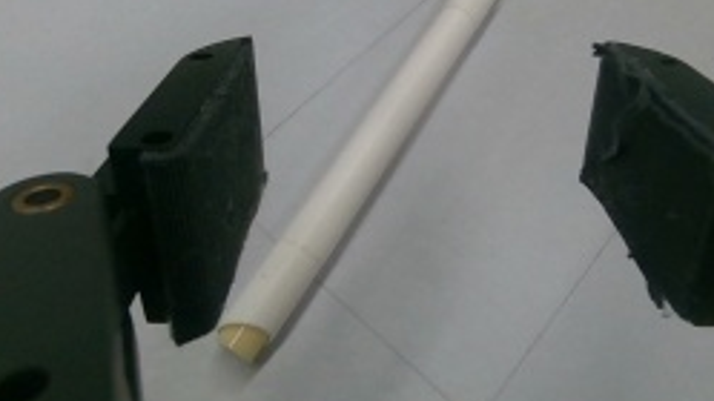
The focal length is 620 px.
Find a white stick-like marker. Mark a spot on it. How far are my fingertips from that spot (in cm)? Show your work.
Where the fingertips would meet: pixel (411, 119), depth ≈ 10.8 cm
White stick-like marker: pixel (265, 307), depth ≈ 14.6 cm
Ahead = object depth - fingertip depth = 14.6 - 10.8 = 3.8 cm
Right of the fingertips ≈ -3.3 cm
Down from the fingertips ≈ 4.3 cm
Distance = √(ahead² + right² + down²) = √(3.8² + (-3.3)² + 4.3²) = 6.6 cm
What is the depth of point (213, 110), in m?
0.088
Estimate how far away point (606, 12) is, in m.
0.212
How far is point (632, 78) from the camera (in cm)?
9.9
